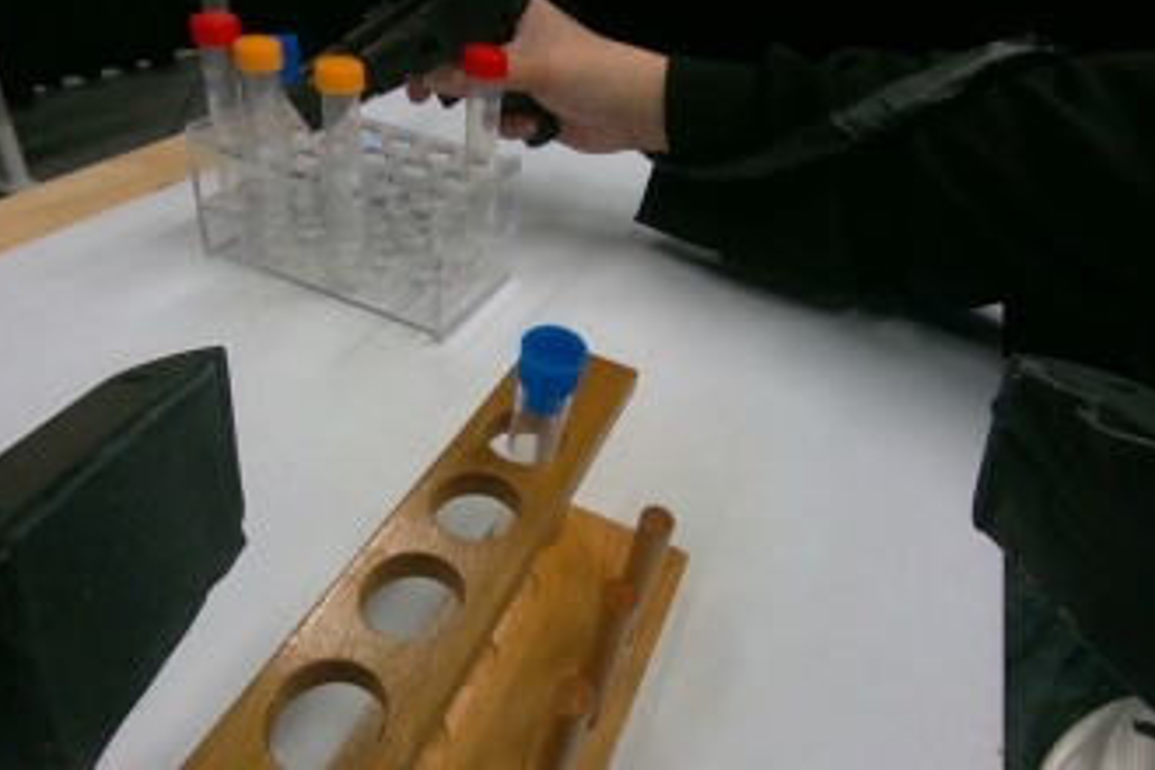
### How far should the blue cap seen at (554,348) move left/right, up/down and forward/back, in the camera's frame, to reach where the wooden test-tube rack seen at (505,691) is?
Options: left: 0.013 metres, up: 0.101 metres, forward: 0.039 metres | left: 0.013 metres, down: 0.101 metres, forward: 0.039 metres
left: 0.013 metres, down: 0.101 metres, forward: 0.039 metres

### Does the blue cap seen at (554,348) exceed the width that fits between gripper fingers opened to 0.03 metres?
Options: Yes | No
No

